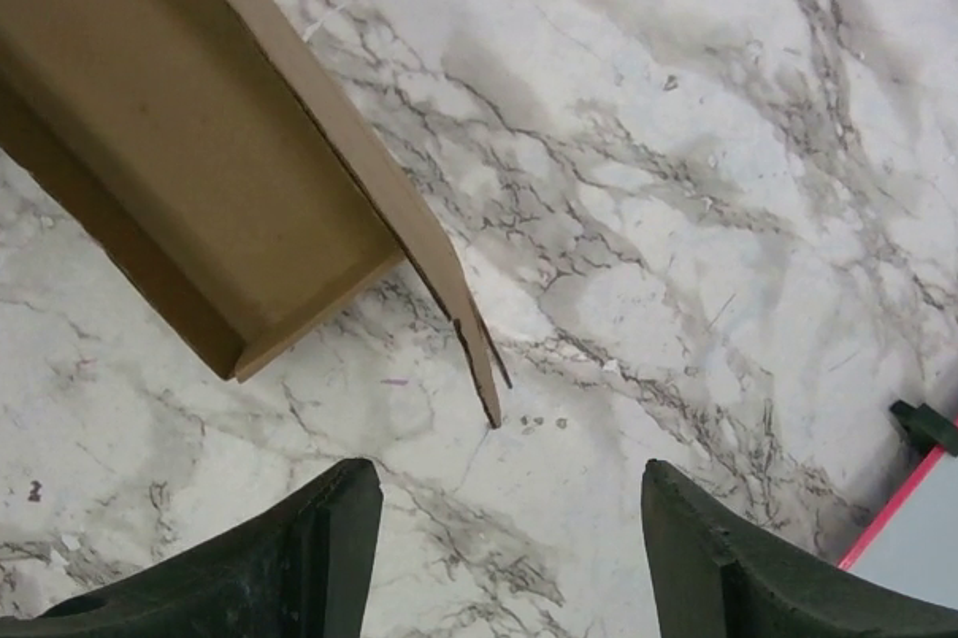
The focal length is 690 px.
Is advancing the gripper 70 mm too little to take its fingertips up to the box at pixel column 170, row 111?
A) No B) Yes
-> B
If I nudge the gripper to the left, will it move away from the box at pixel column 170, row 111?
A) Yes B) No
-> B
